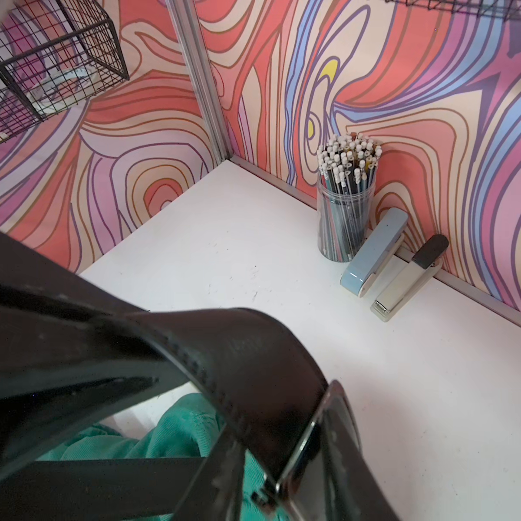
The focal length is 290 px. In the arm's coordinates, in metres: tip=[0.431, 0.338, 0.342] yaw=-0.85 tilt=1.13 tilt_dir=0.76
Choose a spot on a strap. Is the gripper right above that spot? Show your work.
Strap: at (244, 352)
Where the gripper would land: (307, 483)
Gap right in the picture: about -0.013 m
Gap up in the picture: about 0.017 m
Picture right, in the arm's axes = (cos(yaw), sin(yaw)) = (cos(-0.85), sin(-0.85)) = (0.660, -0.751)
Picture up, in the arm's axes = (-sin(yaw), cos(yaw)) = (0.751, 0.660)
Move = gap right * picture right + gap up * picture up = -0.013 * (0.660, -0.751) + 0.017 * (0.751, 0.660) = (0.004, 0.021) m
New position = tip + move = (0.431, 0.338) + (0.004, 0.021) = (0.435, 0.359) m
Length of the move = sqrt(0.004^2 + 0.021^2) = 0.021 m
Lined up (within 0.02 m)? 0.021 >= 0.02, so no
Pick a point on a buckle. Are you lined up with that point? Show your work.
Buckle: at (316, 450)
Where the gripper would land: (307, 483)
Gap right in the picture: about 0.009 m
Gap up in the picture: about -0.009 m, after correcting for the viewing angle (in raw pixels, the point is above the landing spot)
Picture right, in the arm's axes = (cos(yaw), sin(yaw)) = (cos(-0.85), sin(-0.85)) = (0.660, -0.751)
Picture up, in the arm's axes = (-sin(yaw), cos(yaw)) = (0.751, 0.660)
Move = gap right * picture right + gap up * picture up = 0.009 * (0.660, -0.751) + (-0.009) * (0.751, 0.660) = (-0.001, -0.013) m
New position = tip + move = (0.431, 0.338) + (-0.001, -0.013) = (0.430, 0.325) m
Length of the move = sqrt((-0.001)^2 + (-0.013)^2) = 0.013 m
Lined up (within 0.02 m)? 0.013 < 0.02, so yes
